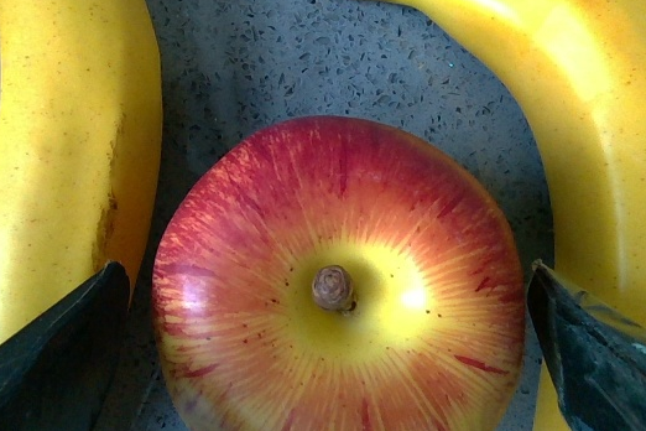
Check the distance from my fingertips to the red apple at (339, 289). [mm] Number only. 22
